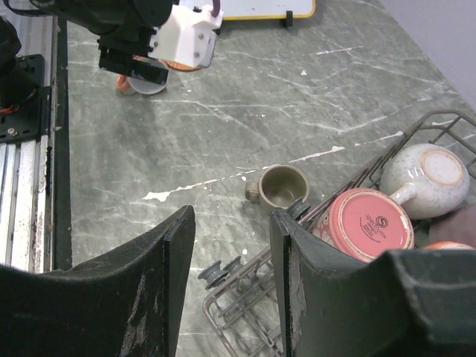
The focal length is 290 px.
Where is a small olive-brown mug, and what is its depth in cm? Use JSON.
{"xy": [283, 184], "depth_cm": 41.8}
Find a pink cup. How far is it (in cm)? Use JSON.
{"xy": [364, 224], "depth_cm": 28.6}
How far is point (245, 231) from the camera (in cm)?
40.9
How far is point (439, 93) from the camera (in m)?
0.549
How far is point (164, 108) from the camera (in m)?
0.510
